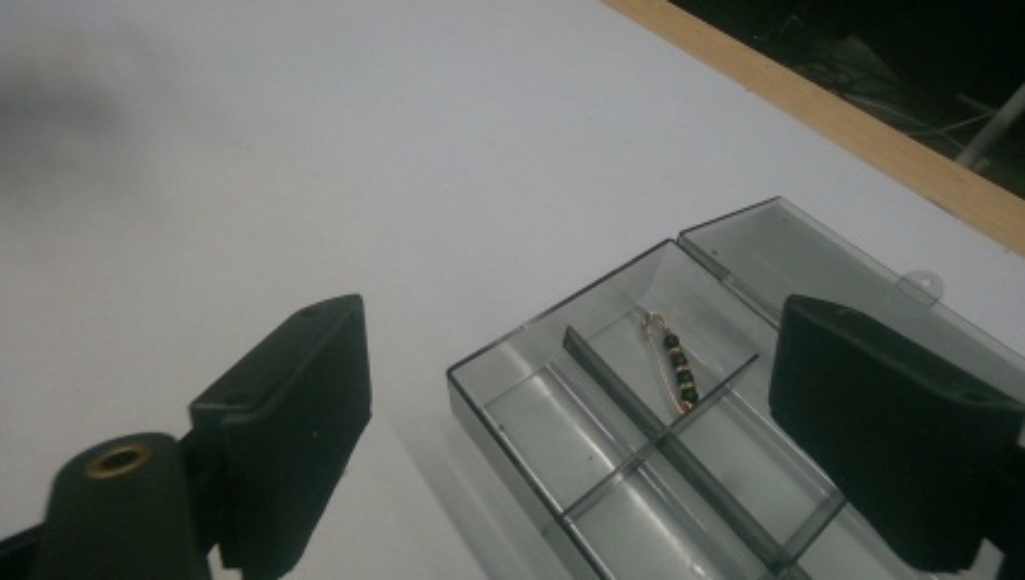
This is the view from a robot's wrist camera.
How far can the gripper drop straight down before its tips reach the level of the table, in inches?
4.8
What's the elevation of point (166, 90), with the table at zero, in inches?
0.0
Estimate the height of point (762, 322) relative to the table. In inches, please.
1.5
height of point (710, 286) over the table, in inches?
1.4
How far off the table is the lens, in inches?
8.4
